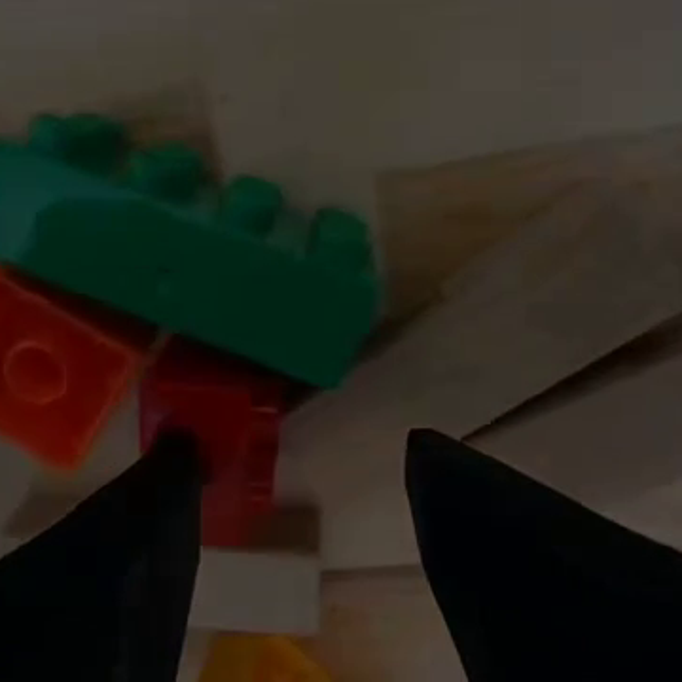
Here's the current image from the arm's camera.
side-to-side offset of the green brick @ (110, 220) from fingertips left 3.2 cm
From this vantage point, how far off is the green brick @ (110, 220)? 9.4 cm
